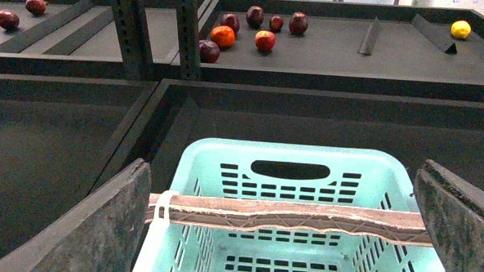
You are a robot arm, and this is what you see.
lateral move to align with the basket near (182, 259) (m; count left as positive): 0.087
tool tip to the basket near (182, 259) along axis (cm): 14.5
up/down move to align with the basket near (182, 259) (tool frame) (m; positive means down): 0.268
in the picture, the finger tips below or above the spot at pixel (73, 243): above
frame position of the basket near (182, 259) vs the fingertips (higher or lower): lower
